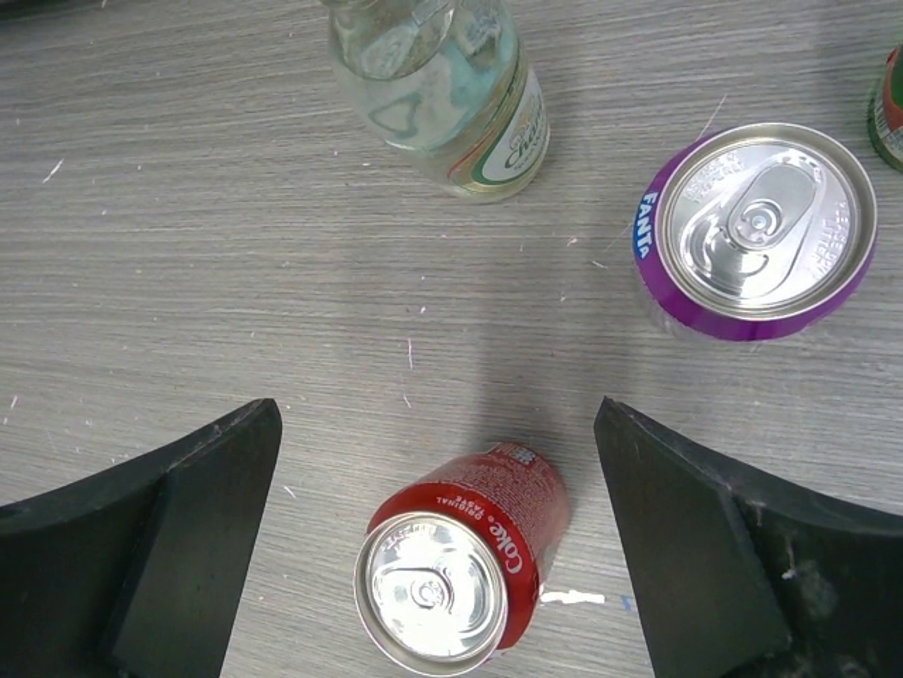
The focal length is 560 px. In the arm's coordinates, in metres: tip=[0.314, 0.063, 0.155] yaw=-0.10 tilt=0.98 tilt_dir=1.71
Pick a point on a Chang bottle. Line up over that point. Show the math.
Chang bottle: at (438, 76)
Going straight down, the gripper lands at: (530, 396)
Error right in the image: about -0.005 m
Error up in the image: about 0.104 m
Image right, in the arm's axes = (cos(yaw), sin(yaw)) = (cos(-0.10), sin(-0.10)) = (0.995, -0.100)
Image up, in the arm's axes = (-sin(yaw), cos(yaw)) = (0.100, 0.995)
Move = error right * image right + error up * image up = -0.005 * (0.995, -0.100) + 0.104 * (0.100, 0.995) = (0.005, 0.104) m
Target = tip + move = (0.314, 0.063) + (0.005, 0.104) = (0.319, 0.167) m
Distance to move = sqrt(0.005^2 + 0.104^2) = 0.104 m
Lined up to begin with (within 0.02 m)? 0.104 >= 0.02, so no
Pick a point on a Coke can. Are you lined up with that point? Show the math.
Coke can: at (456, 557)
Going straight down, the gripper lands at: (530, 396)
Error right in the image: about -0.003 m
Error up in the image: about -0.048 m
Image right, in the arm's axes = (cos(yaw), sin(yaw)) = (cos(-0.10), sin(-0.10)) = (0.995, -0.100)
Image up, in the arm's axes = (-sin(yaw), cos(yaw)) = (0.100, 0.995)
Move = error right * image right + error up * image up = -0.003 * (0.995, -0.100) + (-0.048) * (0.100, 0.995) = (-0.008, -0.047) m
Target = tip + move = (0.314, 0.063) + (-0.008, -0.047) = (0.306, 0.016) m
Distance to move = sqrt((-0.008)^2 + (-0.047)^2) = 0.048 m
Lined up (within 0.02 m)? 0.048 >= 0.02, so no
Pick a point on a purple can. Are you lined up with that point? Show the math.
Purple can: at (756, 225)
Going straight down, the gripper lands at: (530, 396)
Error right in the image: about 0.083 m
Error up in the image: about 0.051 m
Image right, in the arm's axes = (cos(yaw), sin(yaw)) = (cos(-0.10), sin(-0.10)) = (0.995, -0.100)
Image up, in the arm's axes = (-sin(yaw), cos(yaw)) = (0.100, 0.995)
Move = error right * image right + error up * image up = 0.083 * (0.995, -0.100) + 0.051 * (0.100, 0.995) = (0.088, 0.042) m
Target = tip + move = (0.314, 0.063) + (0.088, 0.042) = (0.402, 0.105) m
Distance to move = sqrt(0.088^2 + 0.042^2) = 0.098 m
Lined up (within 0.02 m)? 0.098 >= 0.02, so no
